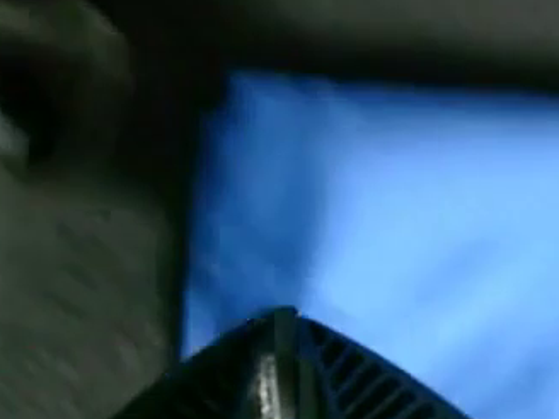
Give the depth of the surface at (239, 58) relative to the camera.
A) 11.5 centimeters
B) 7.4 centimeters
A
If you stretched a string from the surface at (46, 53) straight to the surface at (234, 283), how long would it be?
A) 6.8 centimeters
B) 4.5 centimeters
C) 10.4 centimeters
B
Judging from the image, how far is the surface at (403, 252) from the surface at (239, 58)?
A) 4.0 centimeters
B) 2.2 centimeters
A
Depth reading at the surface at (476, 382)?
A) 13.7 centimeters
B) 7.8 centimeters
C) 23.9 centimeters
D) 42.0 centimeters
A
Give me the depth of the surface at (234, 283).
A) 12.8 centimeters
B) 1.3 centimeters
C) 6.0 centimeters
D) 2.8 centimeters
A
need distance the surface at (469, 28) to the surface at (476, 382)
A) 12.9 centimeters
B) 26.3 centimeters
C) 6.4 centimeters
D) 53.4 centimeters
C
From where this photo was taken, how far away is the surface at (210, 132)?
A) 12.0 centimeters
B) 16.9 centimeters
A
